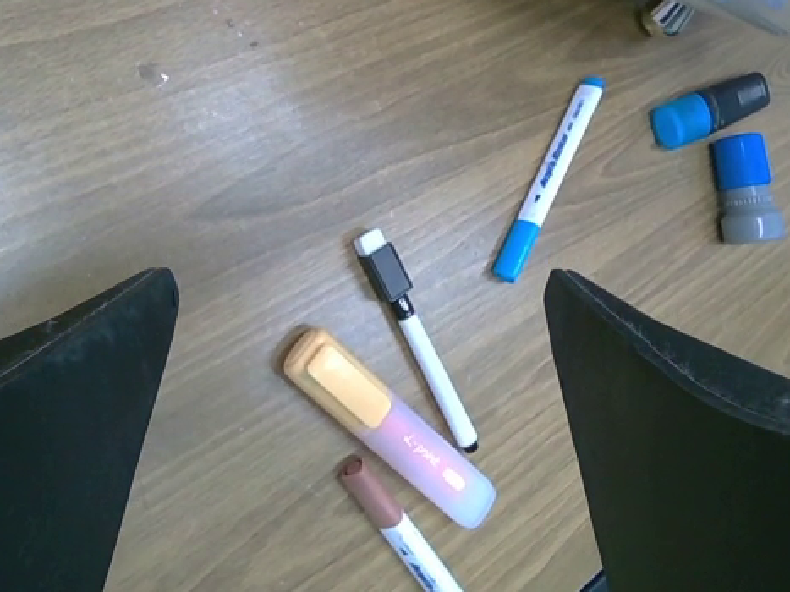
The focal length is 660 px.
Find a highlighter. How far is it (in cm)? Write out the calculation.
Position in the image: (320, 366)
Endpoints: (373, 450), (410, 408)
Span in the image = √((410 − 373)² + (450 − 408)²) = 56 px
Physical span ≈ 2.3 cm
Distance from the camera = focal length × physical span / span in the image = 660 × 2.3 / 56 = 27.1 cm
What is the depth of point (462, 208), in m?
0.316
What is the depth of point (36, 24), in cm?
23.6
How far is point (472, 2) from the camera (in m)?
0.330
